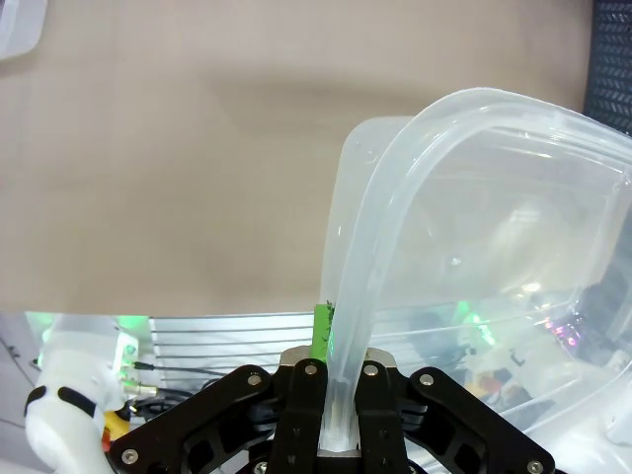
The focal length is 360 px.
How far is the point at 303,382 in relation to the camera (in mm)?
100

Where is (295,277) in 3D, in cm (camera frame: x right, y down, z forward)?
(-2.3, 4.1, 40.7)

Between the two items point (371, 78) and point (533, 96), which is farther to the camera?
point (533, 96)

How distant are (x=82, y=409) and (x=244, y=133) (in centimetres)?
39.1

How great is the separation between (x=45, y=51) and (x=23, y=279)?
0.836ft

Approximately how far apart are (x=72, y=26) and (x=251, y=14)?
6.73 inches

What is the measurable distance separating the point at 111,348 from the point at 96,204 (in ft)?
0.922

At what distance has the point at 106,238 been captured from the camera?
329mm

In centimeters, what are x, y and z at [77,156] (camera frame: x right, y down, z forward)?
(-23.0, -8.3, 28.5)

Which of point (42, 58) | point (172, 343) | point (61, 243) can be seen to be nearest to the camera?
point (42, 58)

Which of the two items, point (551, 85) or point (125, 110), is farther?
point (551, 85)

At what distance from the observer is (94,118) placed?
27.6cm

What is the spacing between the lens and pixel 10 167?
0.265m

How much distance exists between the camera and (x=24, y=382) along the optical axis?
1280mm

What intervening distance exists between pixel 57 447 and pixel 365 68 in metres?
0.544

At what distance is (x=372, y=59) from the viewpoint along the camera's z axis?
31.8cm

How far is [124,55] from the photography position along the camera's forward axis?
0.259 m

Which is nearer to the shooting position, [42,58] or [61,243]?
[42,58]

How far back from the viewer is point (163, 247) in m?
0.350

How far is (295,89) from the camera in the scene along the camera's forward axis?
0.315m

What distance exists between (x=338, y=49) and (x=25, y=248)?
39.3cm

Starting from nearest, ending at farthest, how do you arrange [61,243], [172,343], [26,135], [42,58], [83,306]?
[42,58]
[26,135]
[61,243]
[83,306]
[172,343]

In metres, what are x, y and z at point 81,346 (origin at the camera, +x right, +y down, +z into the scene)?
(-0.345, 0.153, 0.433)
